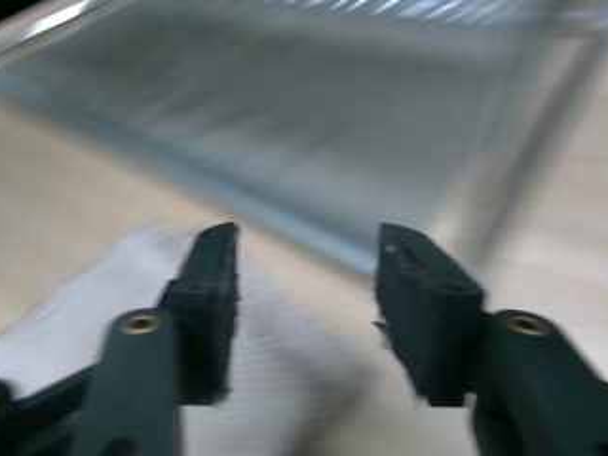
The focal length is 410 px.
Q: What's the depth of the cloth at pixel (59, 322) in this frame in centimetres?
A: 17.9 cm
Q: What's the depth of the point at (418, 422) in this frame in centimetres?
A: 14.0 cm
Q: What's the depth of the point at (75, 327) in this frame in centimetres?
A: 17.6 cm
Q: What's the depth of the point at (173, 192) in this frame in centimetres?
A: 23.2 cm
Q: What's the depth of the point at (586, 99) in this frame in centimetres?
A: 25.4 cm
